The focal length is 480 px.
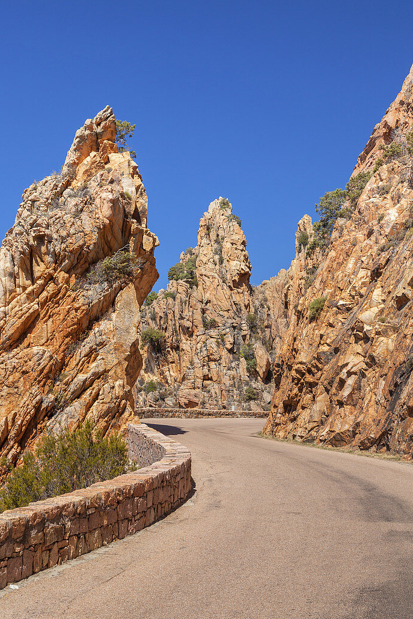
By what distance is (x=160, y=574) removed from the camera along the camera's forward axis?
5272 mm

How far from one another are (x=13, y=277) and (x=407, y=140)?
2142 centimetres

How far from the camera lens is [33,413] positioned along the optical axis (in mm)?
20695

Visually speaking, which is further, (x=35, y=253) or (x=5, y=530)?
(x=35, y=253)

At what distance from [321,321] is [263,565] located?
20109mm

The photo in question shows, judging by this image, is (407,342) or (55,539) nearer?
(55,539)

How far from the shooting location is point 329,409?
2026 cm

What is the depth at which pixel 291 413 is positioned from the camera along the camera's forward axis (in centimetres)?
2389

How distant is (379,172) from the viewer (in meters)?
28.4

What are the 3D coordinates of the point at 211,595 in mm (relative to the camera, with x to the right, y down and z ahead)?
(51, 2716, 4591)

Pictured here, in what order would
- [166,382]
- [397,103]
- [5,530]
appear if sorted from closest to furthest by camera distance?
[5,530]
[397,103]
[166,382]

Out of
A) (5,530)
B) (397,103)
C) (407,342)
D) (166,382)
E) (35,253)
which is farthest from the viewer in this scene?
(166,382)

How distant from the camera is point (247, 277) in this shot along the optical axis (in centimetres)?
6047

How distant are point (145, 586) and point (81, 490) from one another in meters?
2.18

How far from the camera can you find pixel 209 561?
223 inches

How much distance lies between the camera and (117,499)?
6.80 m

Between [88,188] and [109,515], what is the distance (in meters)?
21.0

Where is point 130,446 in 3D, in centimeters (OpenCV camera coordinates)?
(-289, 518, 1834)

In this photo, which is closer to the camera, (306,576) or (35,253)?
(306,576)

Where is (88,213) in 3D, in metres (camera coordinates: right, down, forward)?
(-5.74, -4.67, 23.62)

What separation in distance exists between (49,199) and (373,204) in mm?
17121

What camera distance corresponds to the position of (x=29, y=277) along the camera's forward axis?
72.7ft

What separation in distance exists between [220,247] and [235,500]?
173ft
